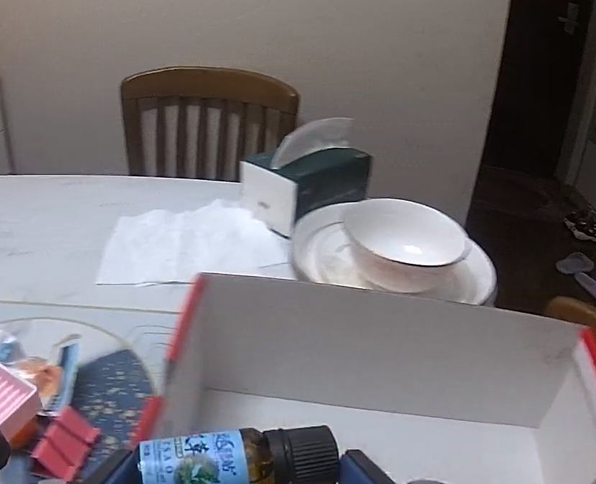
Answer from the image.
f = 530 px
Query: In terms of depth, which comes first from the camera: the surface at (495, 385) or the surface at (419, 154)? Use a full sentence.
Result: Out of the surface at (495, 385) and the surface at (419, 154), closest to the camera is the surface at (495, 385).
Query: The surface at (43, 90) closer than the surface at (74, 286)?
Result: no
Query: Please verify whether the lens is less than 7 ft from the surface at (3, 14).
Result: yes
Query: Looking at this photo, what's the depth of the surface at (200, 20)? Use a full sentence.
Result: The range from the camera to the surface at (200, 20) is 4.0 ft.
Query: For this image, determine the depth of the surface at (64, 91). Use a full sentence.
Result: From where the picture was taken, the surface at (64, 91) is about 4.2 ft away.
